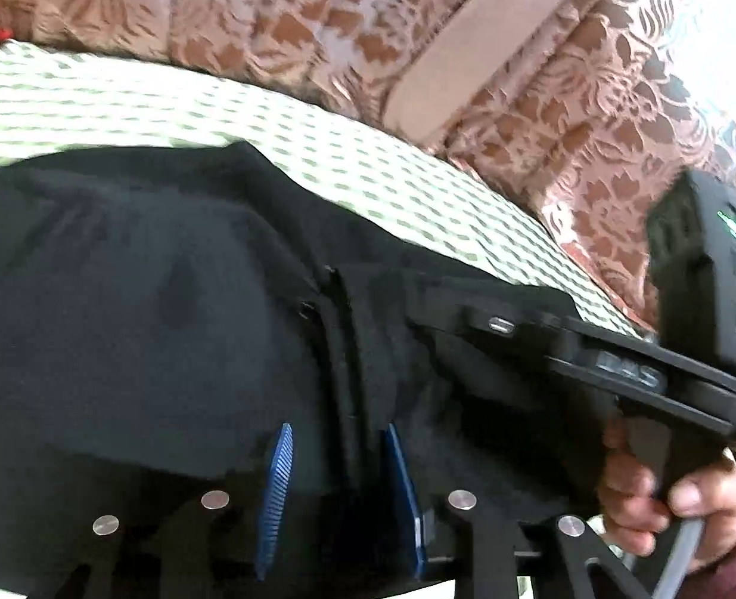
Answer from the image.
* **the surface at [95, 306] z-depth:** 12.0 centimeters
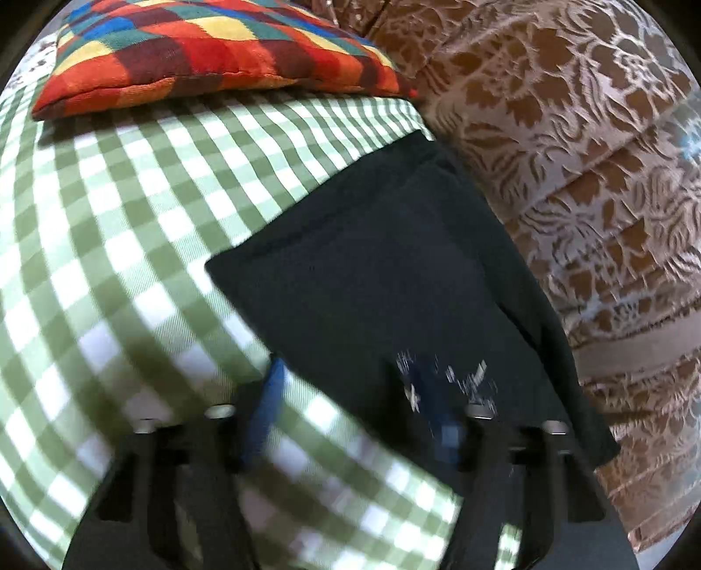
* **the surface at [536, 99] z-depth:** 21.3 centimeters
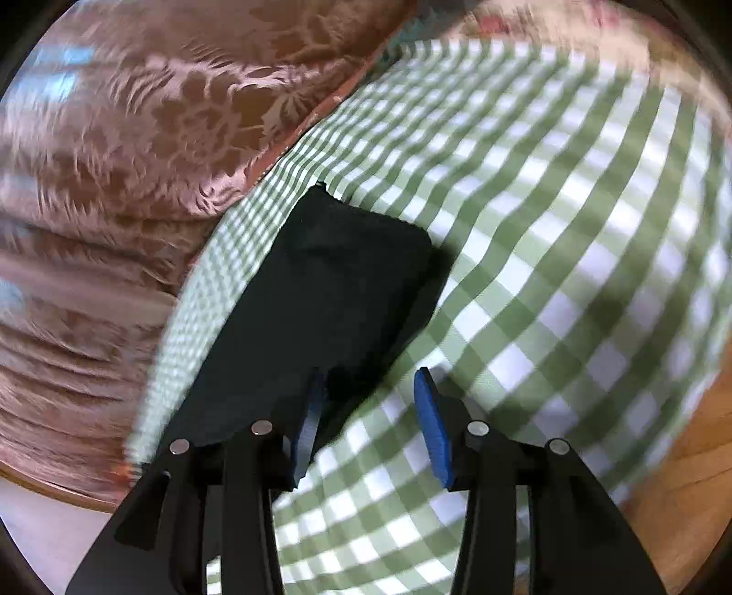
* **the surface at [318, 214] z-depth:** 16.7 centimeters
